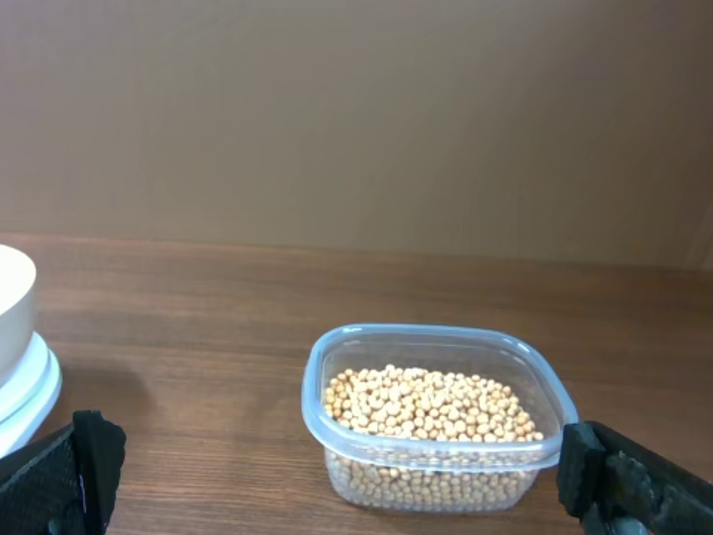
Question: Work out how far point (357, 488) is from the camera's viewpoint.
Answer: Approx. 28.2 cm.

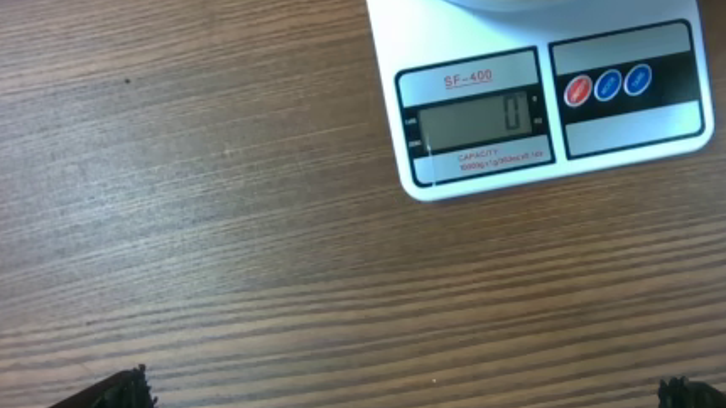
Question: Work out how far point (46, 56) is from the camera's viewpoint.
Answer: Approx. 30.0 cm.

